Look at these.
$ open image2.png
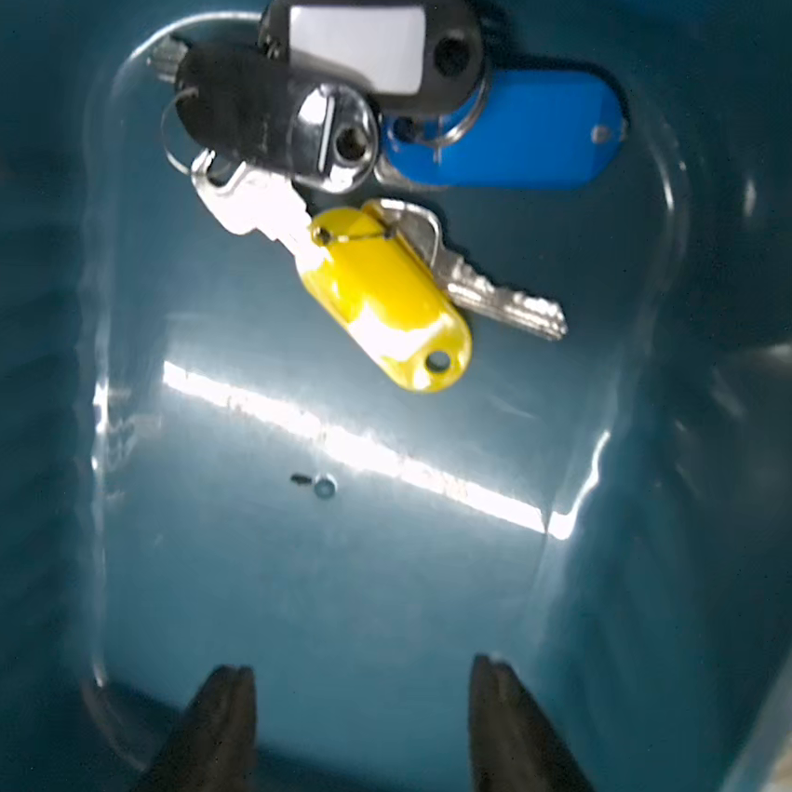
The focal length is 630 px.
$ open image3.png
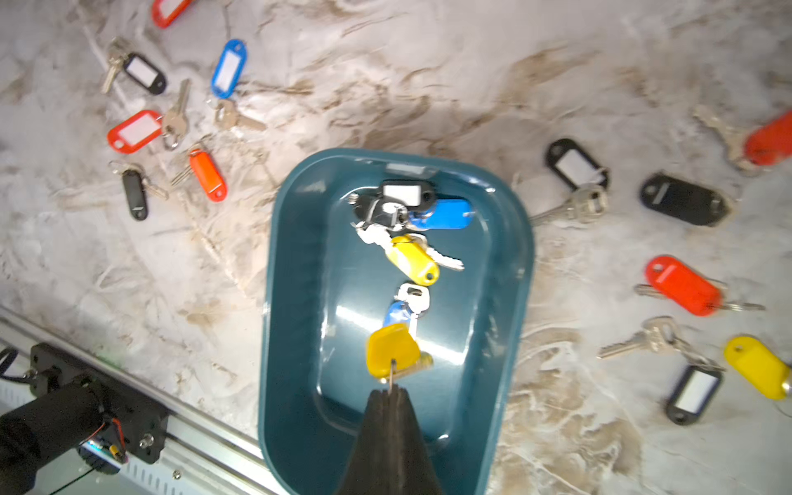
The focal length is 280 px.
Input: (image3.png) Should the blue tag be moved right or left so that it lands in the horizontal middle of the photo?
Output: Right
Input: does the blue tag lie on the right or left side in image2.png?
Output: Right
